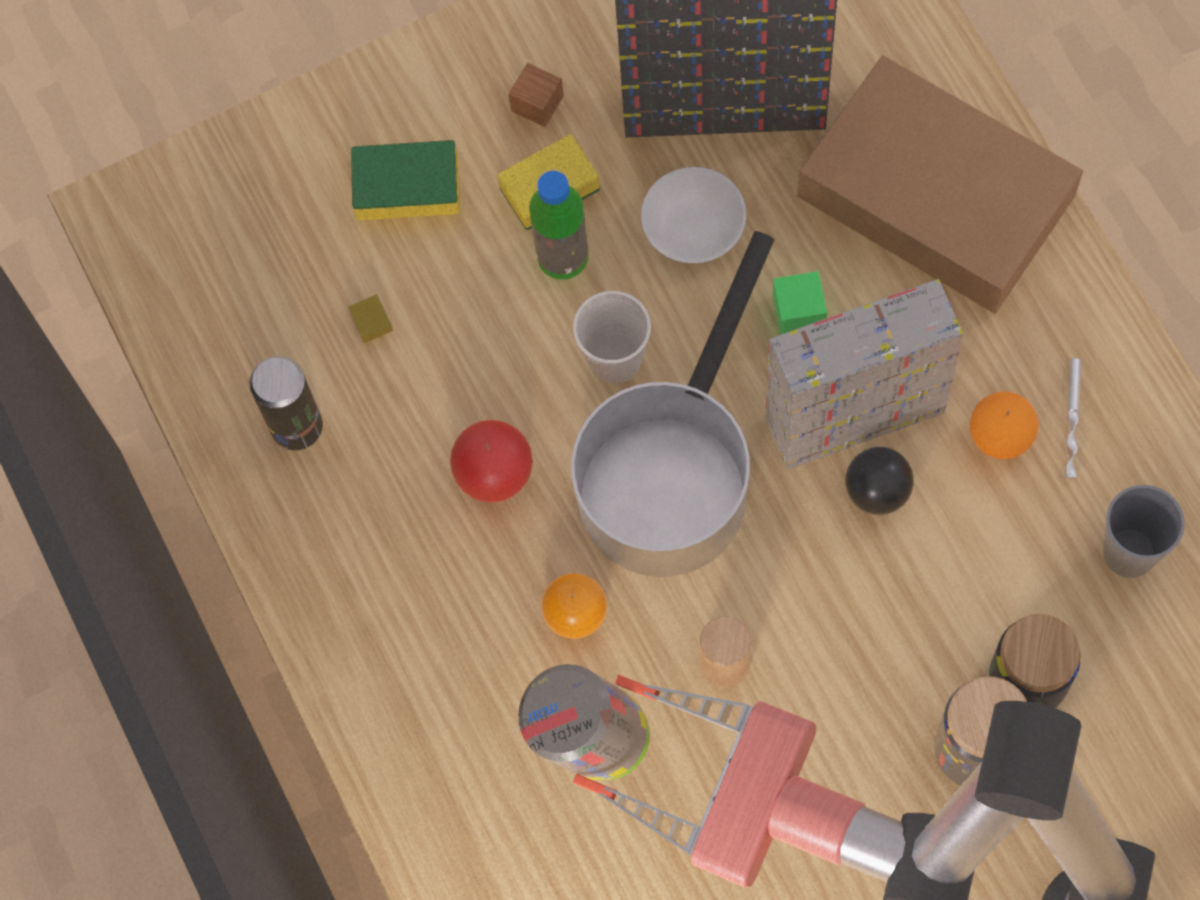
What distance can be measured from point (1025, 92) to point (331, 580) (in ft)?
4.577

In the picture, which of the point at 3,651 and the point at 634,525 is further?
the point at 3,651

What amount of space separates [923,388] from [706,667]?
33.8cm

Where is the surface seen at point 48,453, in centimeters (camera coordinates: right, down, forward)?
(-46.7, 0.3, 223.2)

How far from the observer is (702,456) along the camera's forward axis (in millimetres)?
2607

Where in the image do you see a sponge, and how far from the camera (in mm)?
(546, 159), 2688 mm

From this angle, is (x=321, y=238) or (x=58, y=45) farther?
(x=58, y=45)

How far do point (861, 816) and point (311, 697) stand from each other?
0.646 m

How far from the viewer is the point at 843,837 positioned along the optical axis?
212.4 cm

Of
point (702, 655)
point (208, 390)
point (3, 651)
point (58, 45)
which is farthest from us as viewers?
point (58, 45)

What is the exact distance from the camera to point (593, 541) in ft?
8.463

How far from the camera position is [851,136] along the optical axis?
2.650 m

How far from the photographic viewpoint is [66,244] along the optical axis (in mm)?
3512

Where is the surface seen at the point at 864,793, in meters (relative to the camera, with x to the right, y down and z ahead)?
(0.250, 0.325, 2.494)

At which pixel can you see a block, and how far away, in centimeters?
(536, 94), 270.5 centimeters

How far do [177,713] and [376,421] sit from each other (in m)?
0.498

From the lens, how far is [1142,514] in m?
2.529

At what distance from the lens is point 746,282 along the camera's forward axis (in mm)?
2545

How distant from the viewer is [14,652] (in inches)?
131.06
